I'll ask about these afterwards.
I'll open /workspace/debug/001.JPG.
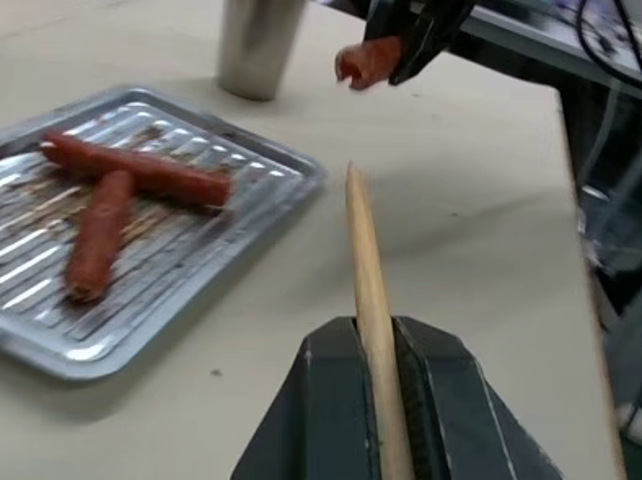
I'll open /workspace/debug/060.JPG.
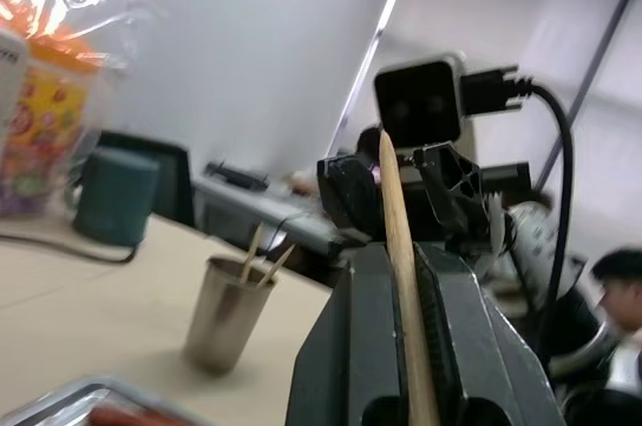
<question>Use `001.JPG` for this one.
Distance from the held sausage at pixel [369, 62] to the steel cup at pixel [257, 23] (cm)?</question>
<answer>16.4 centimetres</answer>
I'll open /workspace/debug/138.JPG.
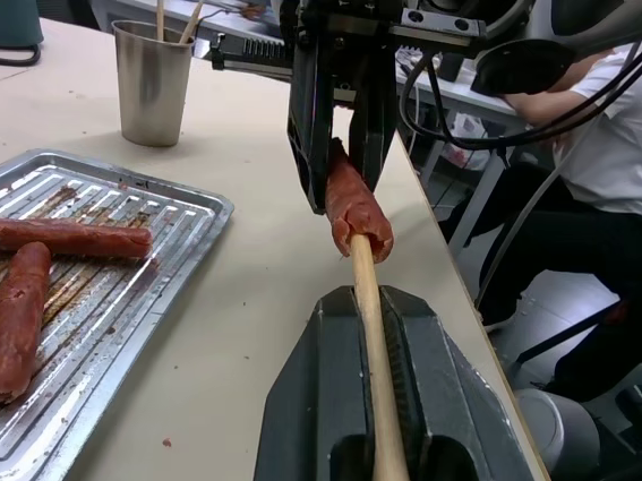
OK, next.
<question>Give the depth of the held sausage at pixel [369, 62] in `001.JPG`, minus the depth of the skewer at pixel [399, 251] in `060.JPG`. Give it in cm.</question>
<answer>22.0 centimetres</answer>
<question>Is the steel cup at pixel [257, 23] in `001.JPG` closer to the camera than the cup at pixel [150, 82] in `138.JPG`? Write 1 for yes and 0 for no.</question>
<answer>0</answer>
